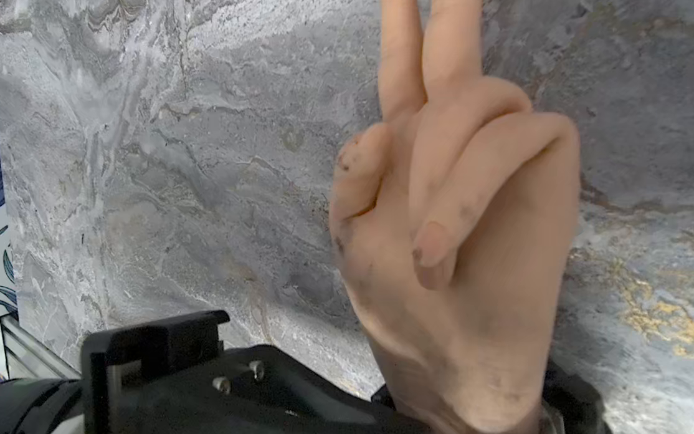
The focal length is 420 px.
Can you tell how far point <60, 393> is from the camera? Answer in millimetres.
148 mm
How far back from the lens is point <318, 62>? Answer in millimetres.
220 mm
Along the viewing direction, how far away is point <195, 355>? Answer in millimetres.
147 mm
Find the distance between point <666, 164> and the camera. Answer in millimetres.
155 mm
Please tell me the depth of point <97, 265> as seen from the camera. Answer in millimetres.
371 mm
Which one is more distant from the lens: point <228, 103> or point <684, 288>?
Point <228, 103>
